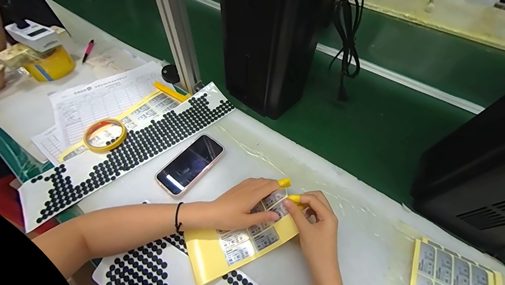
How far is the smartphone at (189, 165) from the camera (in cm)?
46.9
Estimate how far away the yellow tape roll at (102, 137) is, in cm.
50.5
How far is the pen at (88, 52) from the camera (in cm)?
69.0
